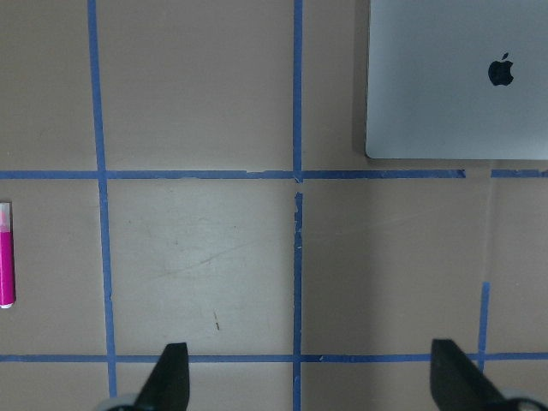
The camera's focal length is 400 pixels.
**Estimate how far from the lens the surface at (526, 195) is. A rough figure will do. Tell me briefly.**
About 49 cm from the camera.

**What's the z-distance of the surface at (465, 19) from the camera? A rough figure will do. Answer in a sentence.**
It's about 46 cm away.

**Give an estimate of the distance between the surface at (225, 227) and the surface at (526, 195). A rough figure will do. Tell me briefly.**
Somewhere around 38 cm.

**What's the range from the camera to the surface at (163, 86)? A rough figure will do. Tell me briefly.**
About 47 cm from the camera.

